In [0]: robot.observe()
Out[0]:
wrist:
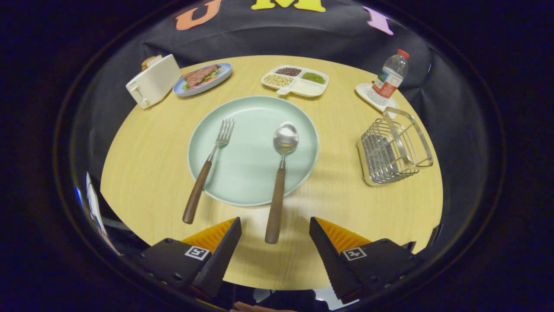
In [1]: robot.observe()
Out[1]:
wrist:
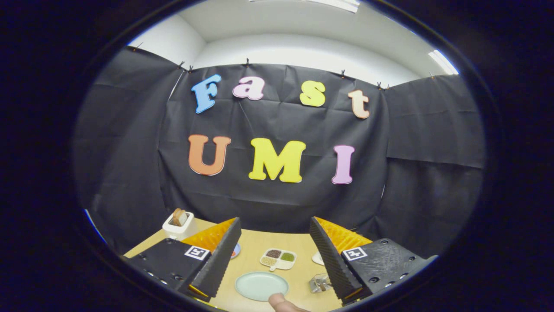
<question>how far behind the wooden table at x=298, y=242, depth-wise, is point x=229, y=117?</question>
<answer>Something like 0.178 meters.</answer>
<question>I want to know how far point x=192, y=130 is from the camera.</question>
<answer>The camera is 0.808 meters from point x=192, y=130.</answer>
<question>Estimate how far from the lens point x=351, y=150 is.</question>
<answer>Close to 0.901 meters.</answer>
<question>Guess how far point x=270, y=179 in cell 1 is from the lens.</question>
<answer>Around 0.875 meters.</answer>
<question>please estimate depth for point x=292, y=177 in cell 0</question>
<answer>Approximately 0.192 meters.</answer>
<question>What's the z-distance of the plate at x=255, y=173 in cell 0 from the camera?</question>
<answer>Around 0.200 meters.</answer>
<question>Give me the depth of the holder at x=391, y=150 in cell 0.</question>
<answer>Roughly 0.199 meters from the viewpoint.</answer>
